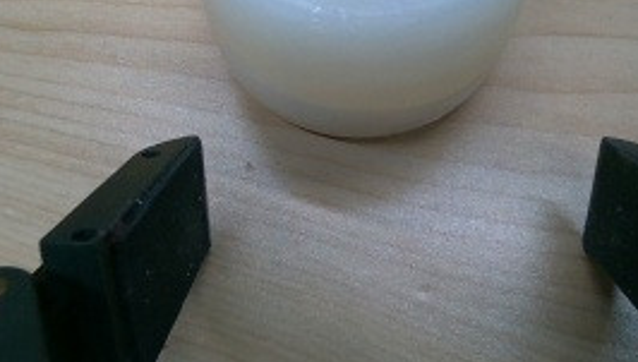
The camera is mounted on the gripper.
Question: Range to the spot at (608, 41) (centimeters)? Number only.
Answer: 12.1

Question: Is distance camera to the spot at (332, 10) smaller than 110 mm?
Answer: Yes

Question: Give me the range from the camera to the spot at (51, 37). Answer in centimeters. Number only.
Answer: 13.0

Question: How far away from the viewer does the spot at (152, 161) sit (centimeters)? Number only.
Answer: 8.1

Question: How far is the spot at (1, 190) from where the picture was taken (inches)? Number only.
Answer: 4.5

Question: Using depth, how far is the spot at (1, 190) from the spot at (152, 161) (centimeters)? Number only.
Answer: 5.3

